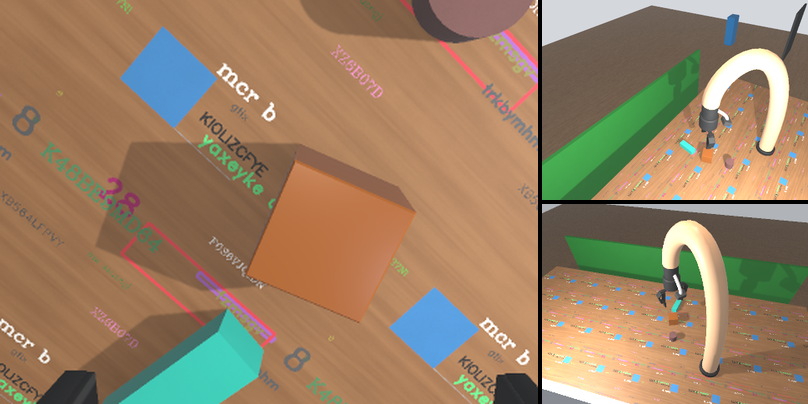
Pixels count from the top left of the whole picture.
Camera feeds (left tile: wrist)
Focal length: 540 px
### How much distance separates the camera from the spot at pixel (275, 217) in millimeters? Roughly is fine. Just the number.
204

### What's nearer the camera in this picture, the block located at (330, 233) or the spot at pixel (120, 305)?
block located at (330, 233)

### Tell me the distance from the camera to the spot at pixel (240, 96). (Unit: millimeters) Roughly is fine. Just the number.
244

